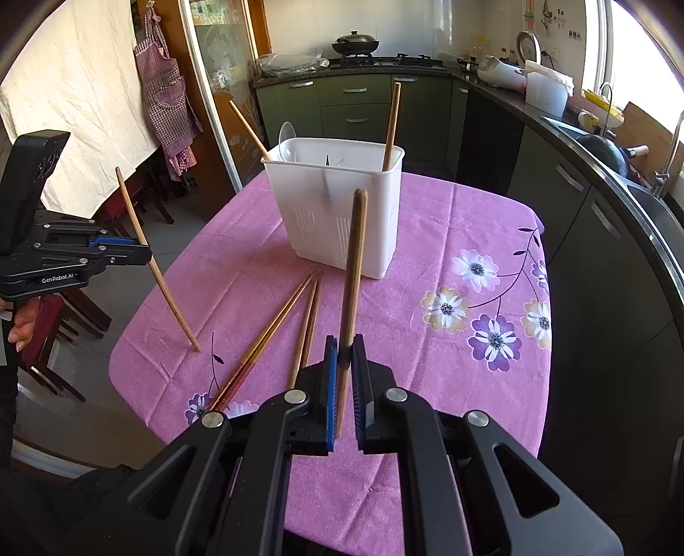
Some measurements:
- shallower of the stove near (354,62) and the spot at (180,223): The stove near (354,62).
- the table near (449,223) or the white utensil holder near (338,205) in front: The white utensil holder.
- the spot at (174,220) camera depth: 177.5 cm.
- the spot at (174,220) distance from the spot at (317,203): 203.6 cm.
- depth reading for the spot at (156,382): 27.0 cm.
